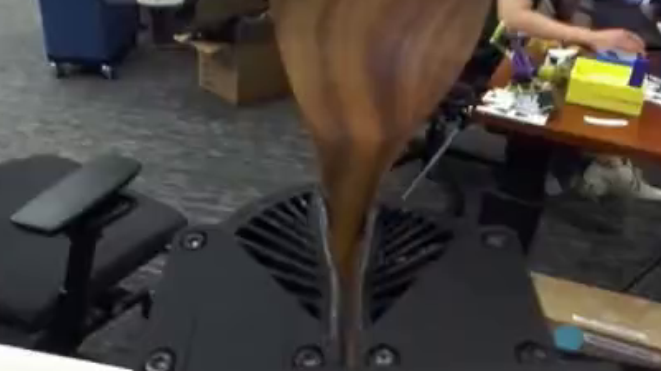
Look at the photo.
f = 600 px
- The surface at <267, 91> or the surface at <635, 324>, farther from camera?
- The surface at <267, 91>.
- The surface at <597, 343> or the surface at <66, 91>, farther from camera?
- The surface at <66, 91>.
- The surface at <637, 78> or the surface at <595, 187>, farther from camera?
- The surface at <595, 187>.
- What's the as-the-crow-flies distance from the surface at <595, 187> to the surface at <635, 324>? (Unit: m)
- 0.84 metres.
